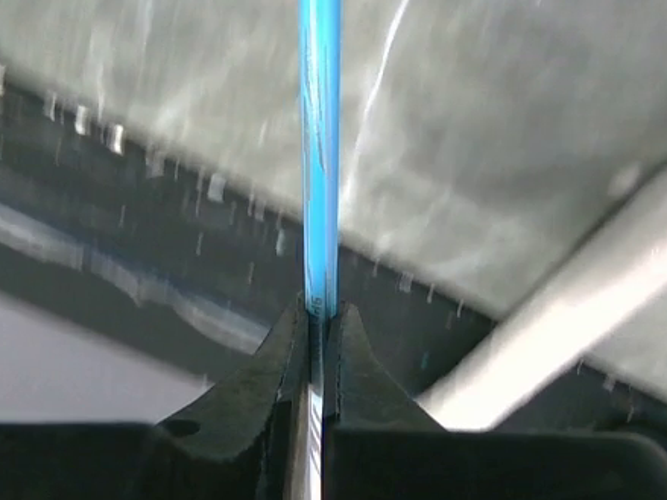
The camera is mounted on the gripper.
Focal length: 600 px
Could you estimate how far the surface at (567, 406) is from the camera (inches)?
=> Approximately 10.5 in
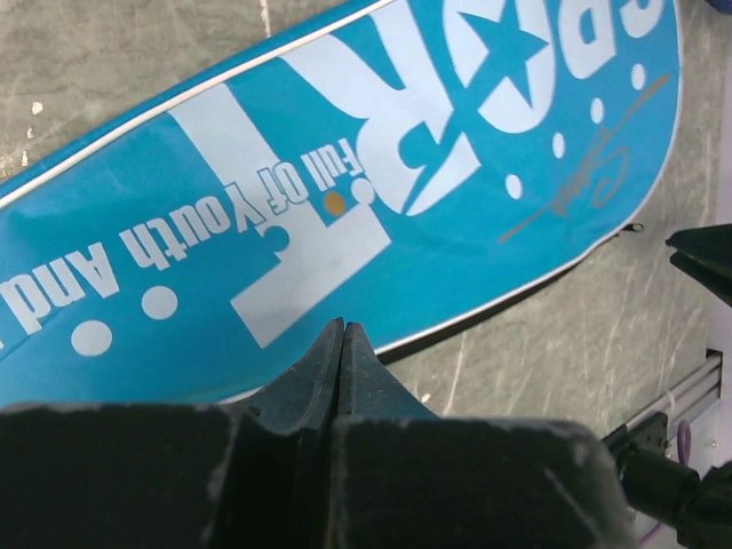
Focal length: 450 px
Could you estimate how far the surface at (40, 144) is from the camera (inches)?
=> Approximately 6.8 in
